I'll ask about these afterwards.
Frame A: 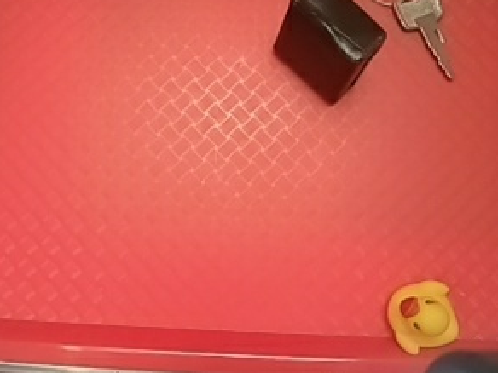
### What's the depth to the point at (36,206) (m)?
0.293 m

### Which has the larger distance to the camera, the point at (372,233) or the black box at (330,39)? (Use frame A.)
The point at (372,233)

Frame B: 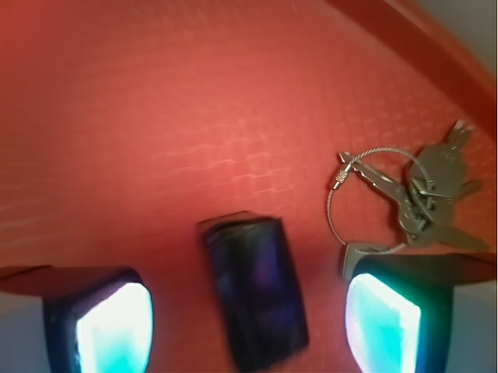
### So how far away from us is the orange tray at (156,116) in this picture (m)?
0.121 m

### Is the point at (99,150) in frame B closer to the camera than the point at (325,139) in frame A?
Yes

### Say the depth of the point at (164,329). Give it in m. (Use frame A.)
0.292 m

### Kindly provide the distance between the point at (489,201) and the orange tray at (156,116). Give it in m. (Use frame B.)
0.207 m

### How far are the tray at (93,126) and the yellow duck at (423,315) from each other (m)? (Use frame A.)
0.201 m

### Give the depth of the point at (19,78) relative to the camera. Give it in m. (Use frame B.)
0.112 m

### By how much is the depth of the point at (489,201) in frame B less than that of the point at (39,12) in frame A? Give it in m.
0.156 m

